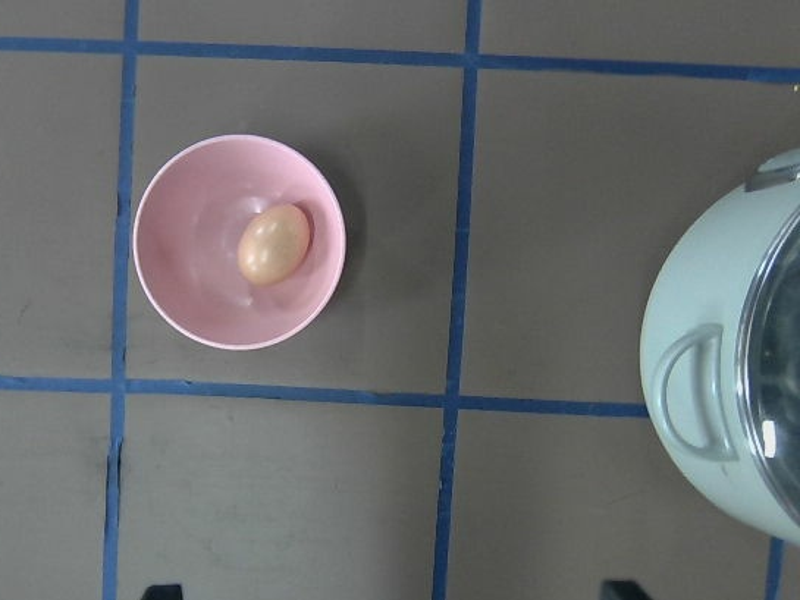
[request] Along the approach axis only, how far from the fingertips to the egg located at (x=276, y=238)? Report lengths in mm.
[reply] Around 313 millimetres forward.
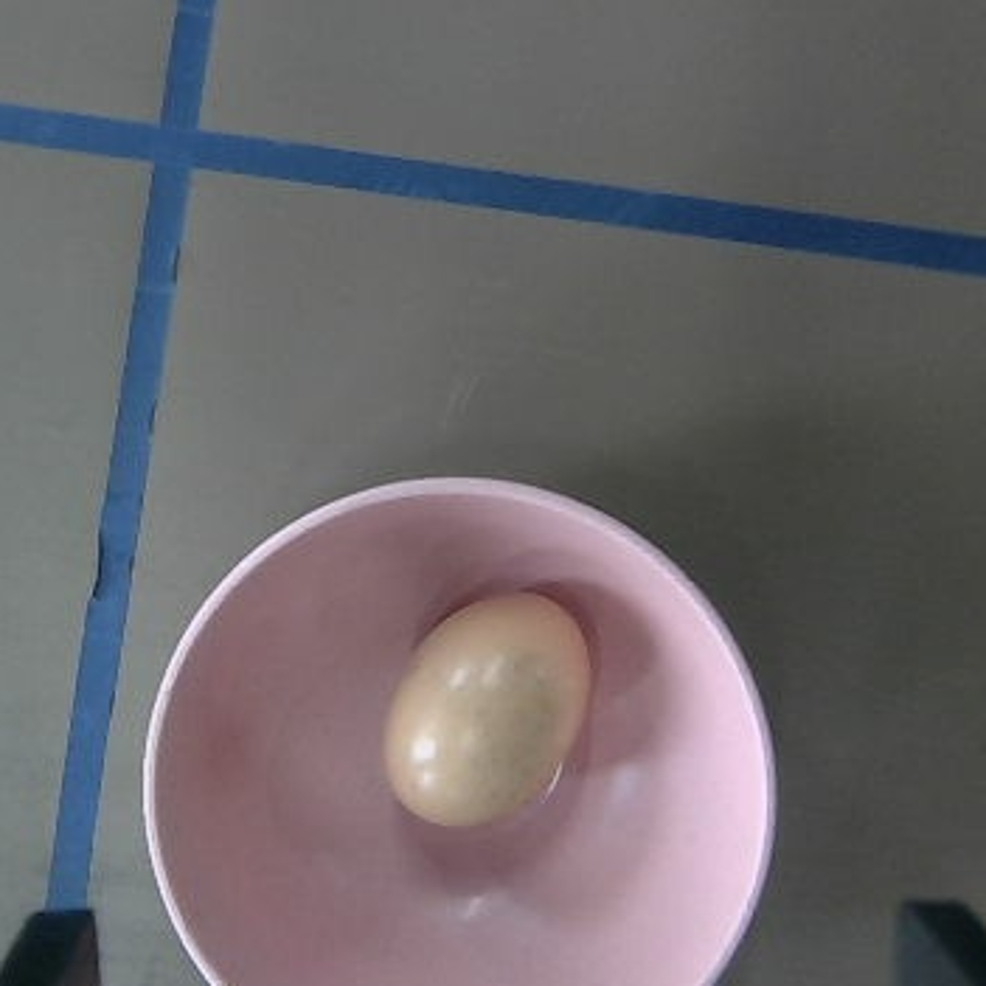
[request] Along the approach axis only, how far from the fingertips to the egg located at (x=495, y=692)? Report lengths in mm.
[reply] Around 136 millimetres forward.
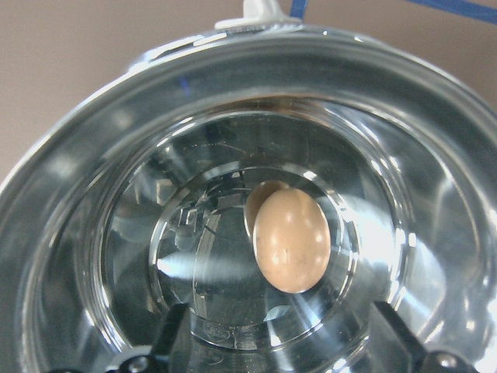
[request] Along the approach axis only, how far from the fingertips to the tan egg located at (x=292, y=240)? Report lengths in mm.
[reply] Around 38 millimetres forward.
